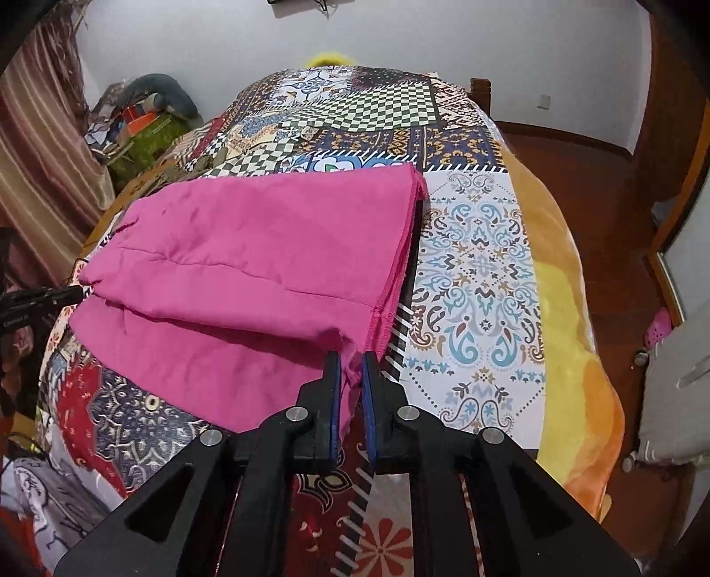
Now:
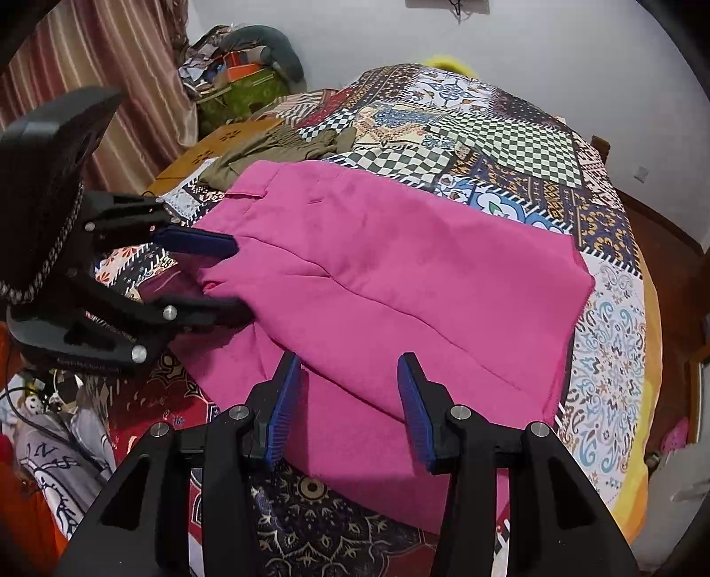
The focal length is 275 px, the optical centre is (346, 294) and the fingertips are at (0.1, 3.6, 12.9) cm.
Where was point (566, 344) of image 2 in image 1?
[399, 251]
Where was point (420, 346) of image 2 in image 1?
[226, 284]
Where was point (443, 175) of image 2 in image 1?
[284, 159]
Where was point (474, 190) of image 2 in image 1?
[310, 161]
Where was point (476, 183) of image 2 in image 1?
[313, 154]
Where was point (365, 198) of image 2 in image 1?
[198, 196]
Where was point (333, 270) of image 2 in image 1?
[168, 253]
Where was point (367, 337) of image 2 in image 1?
[185, 292]
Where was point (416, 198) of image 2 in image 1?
[236, 181]
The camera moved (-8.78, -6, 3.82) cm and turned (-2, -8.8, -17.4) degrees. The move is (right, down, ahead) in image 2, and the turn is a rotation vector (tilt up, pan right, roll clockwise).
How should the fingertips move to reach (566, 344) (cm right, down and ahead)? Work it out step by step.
Same point in image 1: (399, 251)
Lens distortion: too large to triangulate
Estimated depth ~ 15.4 cm
Right of the camera ~ 16.3 cm
Down from the camera ~ 3.8 cm
From the fingertips = (right, down, depth) - fingertips = (16.3, 3.8, 15.4) - (0.1, 3.6, 12.9) = (16.2, 0.2, 2.5) cm
Would closing now pinch that exact spot? no
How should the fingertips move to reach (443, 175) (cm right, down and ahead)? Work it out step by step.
Same point in image 1: (284, 159)
Lens distortion: too large to triangulate
Estimated depth ~ 28.6 cm
Right of the camera ~ 11.4 cm
Down from the camera ~ -13.8 cm
From the fingertips = (right, down, depth) - fingertips = (11.4, -13.8, 28.6) - (0.1, 3.6, 12.9) = (11.3, -17.4, 15.7) cm
Would closing now pinch that exact spot? no
